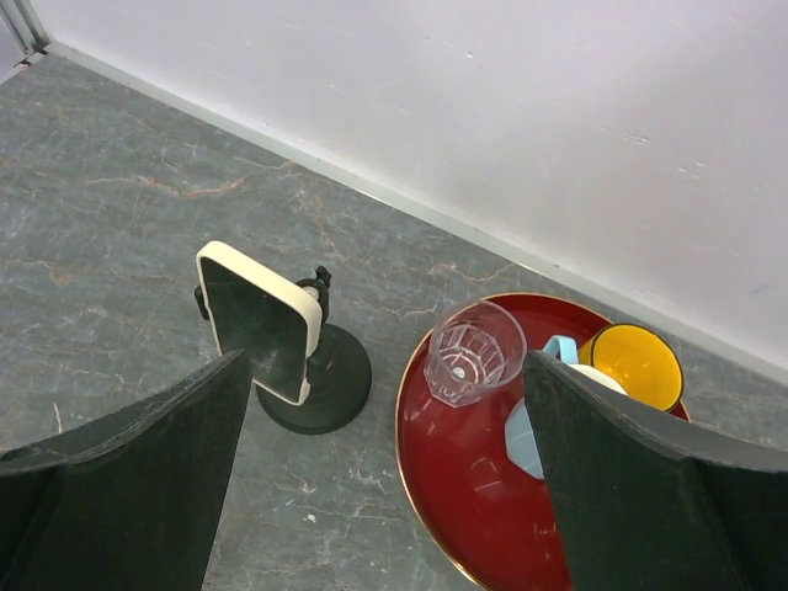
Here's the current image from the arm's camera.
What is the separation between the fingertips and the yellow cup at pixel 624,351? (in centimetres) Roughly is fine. About 39 centimetres.
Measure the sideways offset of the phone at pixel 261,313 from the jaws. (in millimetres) 71 millimetres left.
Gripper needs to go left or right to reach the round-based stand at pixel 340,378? Left.
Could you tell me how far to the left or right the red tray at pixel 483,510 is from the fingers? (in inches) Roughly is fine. 3 inches right.
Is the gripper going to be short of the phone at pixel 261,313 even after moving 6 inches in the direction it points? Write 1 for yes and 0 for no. 0
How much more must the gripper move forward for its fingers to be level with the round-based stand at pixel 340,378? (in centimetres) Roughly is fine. About 16 centimetres.
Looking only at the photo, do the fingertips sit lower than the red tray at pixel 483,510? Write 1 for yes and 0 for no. 0.
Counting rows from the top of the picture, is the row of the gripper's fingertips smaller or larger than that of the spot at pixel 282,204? Larger.
